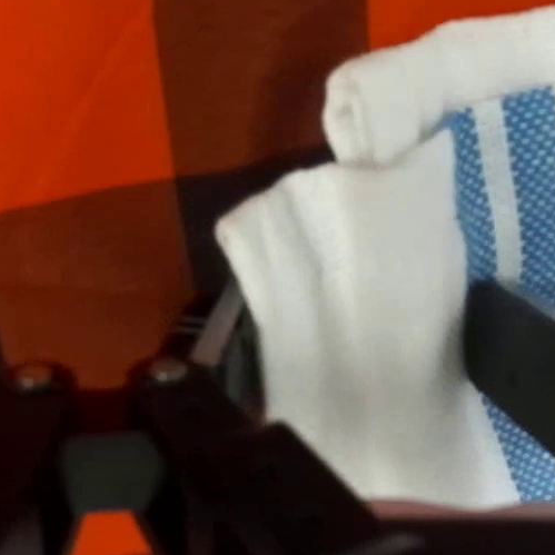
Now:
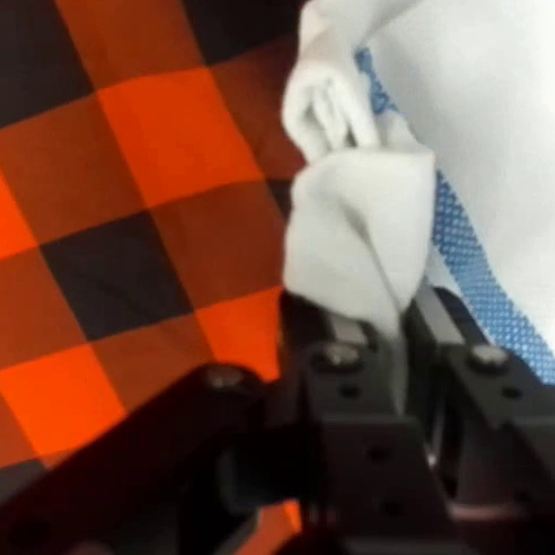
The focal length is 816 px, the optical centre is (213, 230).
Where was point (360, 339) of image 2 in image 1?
on the gripper
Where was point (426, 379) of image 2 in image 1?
on the gripper
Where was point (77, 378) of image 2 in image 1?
out of view
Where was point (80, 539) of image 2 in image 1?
on the gripper
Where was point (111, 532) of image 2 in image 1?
on the gripper
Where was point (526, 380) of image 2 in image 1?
on the gripper
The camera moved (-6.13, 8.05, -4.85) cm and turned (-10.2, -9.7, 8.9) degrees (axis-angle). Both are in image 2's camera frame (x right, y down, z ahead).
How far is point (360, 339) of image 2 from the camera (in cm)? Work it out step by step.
Same point in image 1: it moves with the camera, so can't triangulate
Depth by eye ≈ 13.8 cm
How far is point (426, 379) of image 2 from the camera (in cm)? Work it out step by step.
Same point in image 1: it moves with the camera, so can't triangulate
Depth by eye ≈ 13.9 cm
